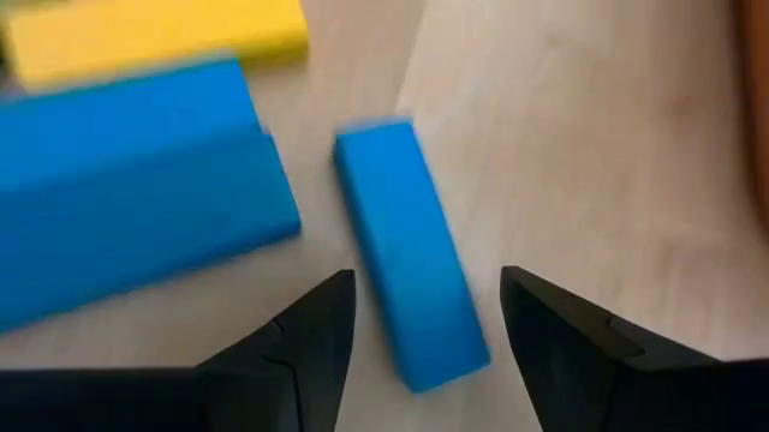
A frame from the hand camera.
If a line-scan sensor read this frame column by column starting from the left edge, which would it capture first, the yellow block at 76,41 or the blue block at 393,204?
the yellow block

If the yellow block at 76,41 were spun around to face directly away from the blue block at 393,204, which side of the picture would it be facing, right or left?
left

